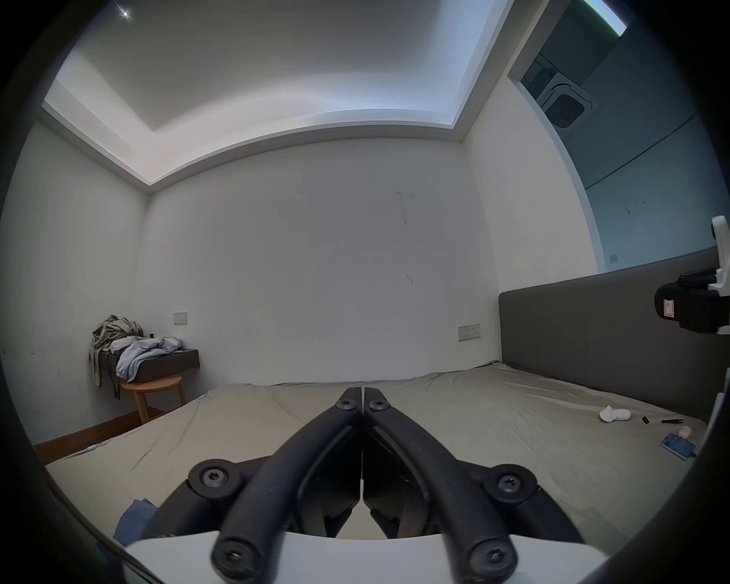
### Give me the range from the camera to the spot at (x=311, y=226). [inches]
The camera is 55.6 inches from the spot at (x=311, y=226).

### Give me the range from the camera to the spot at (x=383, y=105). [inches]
The camera is 57.6 inches from the spot at (x=383, y=105).

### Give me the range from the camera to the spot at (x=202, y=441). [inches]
The camera is 20.9 inches from the spot at (x=202, y=441).

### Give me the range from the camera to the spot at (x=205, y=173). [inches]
The camera is 57.0 inches from the spot at (x=205, y=173).

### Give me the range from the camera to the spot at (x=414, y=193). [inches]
The camera is 57.1 inches from the spot at (x=414, y=193).

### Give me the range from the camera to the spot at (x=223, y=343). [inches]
The camera is 51.9 inches from the spot at (x=223, y=343).

